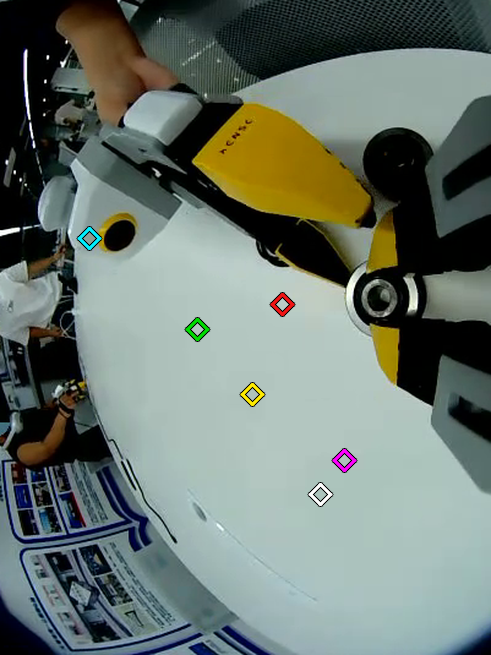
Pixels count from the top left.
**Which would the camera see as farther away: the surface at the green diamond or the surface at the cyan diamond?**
surface at the green diamond

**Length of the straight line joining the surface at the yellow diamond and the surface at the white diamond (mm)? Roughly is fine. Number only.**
108

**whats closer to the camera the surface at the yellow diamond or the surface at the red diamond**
surface at the red diamond

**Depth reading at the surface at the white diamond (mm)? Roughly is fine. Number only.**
178

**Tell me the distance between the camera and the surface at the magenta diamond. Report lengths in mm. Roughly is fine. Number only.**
160

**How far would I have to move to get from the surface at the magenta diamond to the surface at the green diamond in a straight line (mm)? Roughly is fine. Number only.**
194

